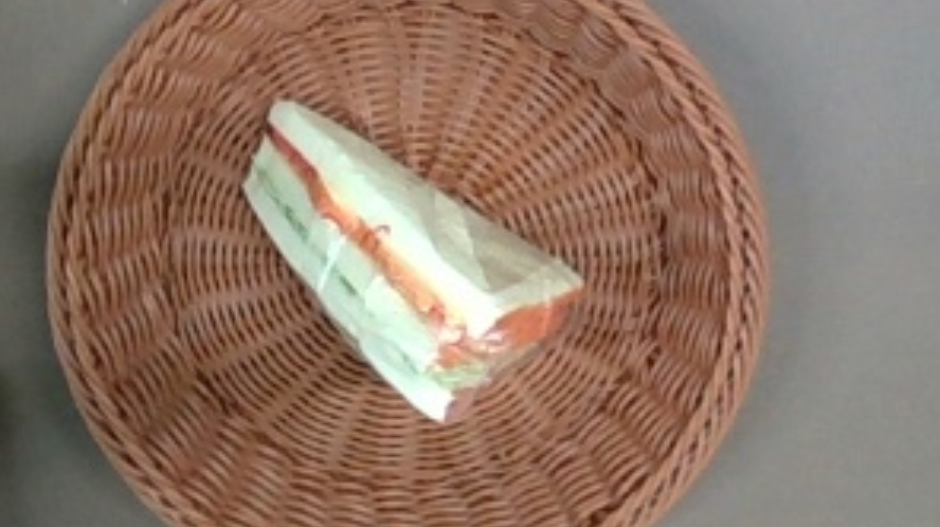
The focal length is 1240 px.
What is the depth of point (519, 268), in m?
0.485
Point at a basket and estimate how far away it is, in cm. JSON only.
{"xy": [179, 430], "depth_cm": 53.2}
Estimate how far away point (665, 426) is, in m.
0.529
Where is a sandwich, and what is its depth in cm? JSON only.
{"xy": [411, 258], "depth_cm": 47.2}
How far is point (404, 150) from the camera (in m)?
0.543
